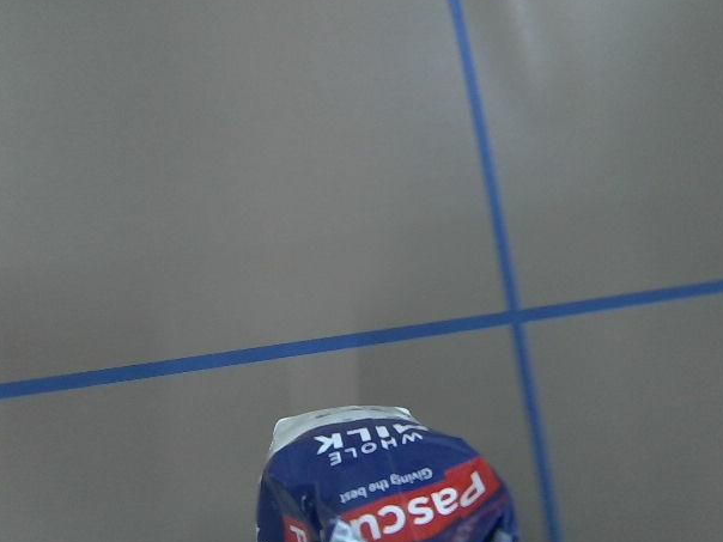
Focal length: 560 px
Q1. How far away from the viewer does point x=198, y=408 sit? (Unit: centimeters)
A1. 37.7

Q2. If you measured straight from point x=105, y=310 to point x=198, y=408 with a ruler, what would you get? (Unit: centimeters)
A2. 9.2

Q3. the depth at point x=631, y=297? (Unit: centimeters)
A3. 45.7

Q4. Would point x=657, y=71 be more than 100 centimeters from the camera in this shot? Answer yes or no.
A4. No.

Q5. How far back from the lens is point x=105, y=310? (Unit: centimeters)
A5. 37.9

